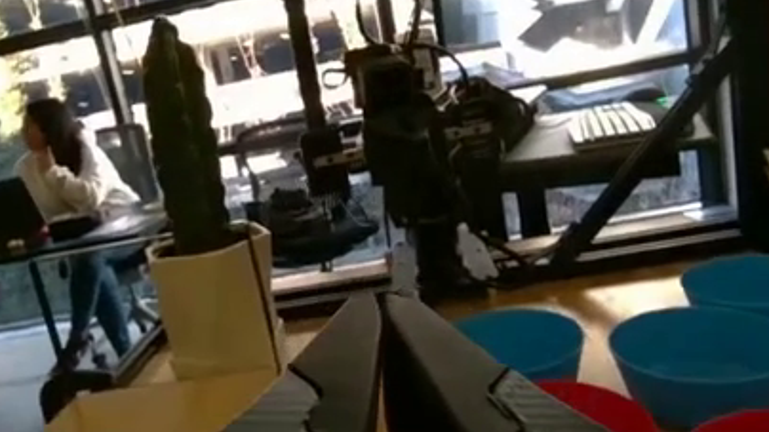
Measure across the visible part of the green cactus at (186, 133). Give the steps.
True size ≈ 6.3 cm
Edges: (150, 141), (212, 129)
Apparent size = √((212 − 150)² + (141 − 129)²) = 63 px
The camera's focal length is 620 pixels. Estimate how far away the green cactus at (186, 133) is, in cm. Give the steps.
Depth = focal length × true size ÷ apparent size = 620 × 6.3 ÷ 63 = 62.0 cm
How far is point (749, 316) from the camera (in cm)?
46.4
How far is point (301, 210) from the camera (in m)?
2.85
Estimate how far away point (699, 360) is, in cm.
48.5
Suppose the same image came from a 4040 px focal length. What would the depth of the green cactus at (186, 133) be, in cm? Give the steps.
Depth = focal length × true size ÷ apparent size = 4040 × 6.3 ÷ 63 = 404.0 cm
